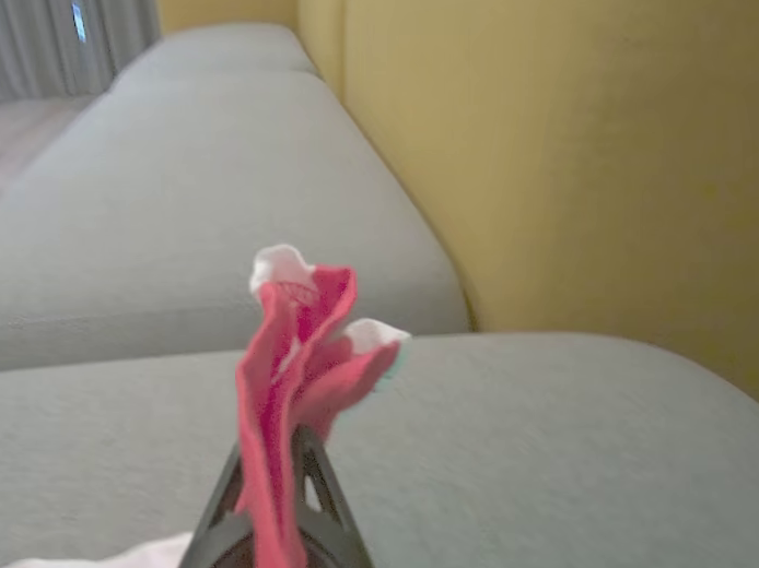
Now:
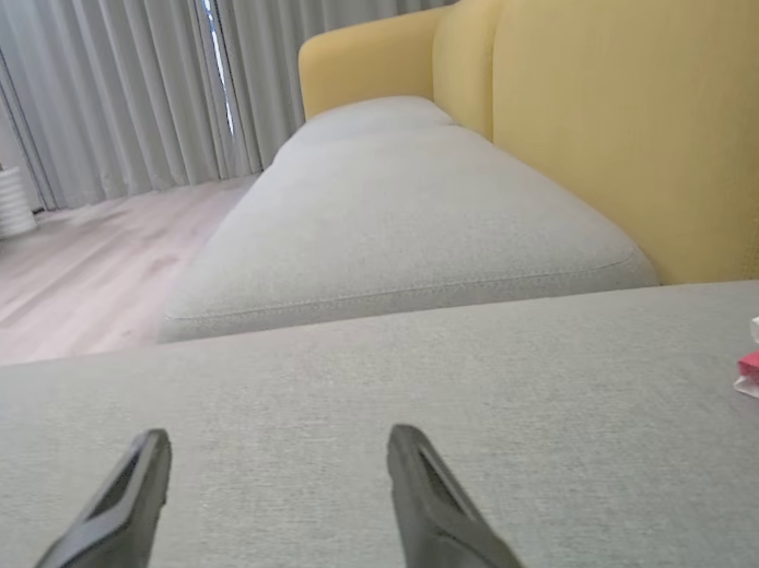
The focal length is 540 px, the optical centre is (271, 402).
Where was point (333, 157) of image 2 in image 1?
[163, 102]
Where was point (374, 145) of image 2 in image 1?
[213, 90]
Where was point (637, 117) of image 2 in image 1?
[458, 111]
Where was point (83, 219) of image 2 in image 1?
out of view
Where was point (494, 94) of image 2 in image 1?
[347, 41]
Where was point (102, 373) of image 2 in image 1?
out of view
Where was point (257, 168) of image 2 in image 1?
[113, 86]
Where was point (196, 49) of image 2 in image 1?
out of view
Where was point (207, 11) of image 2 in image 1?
out of view
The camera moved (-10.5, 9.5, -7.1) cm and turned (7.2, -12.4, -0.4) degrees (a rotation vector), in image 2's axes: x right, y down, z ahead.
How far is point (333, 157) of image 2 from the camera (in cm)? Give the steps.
Match in image 1: (163, 102)
Lens distortion: small
Corrected for the turn = (163, 102) rotated by (-7.2, 12.4, 0.4) degrees = (286, 190)
Shift in x = 286 − 333 = -47 px
Pixels from centre = 286 − 271 = 15 px
Depth = (focal length × move right − pixels from centre × move ahead) ÷ shift = (540 × (-10.5) − 15 × (-7.1)) ÷ (-47) = (-5670 − (-106.5)) ÷ (-47) = -5563.5 ÷ (-47) = 118.4 cm
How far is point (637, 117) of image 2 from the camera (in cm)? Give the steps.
Match in image 1: (458, 111)
Lens distortion: too large to triangulate
Depth by eye ≈ 60.3 cm
